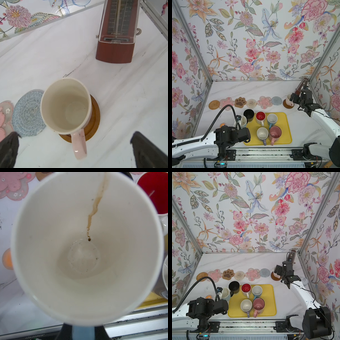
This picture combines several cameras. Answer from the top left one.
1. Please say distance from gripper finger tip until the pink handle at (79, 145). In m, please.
0.084 meters
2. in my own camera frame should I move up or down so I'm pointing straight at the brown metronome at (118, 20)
up
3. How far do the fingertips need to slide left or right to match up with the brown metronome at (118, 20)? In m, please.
right by 0.091 meters
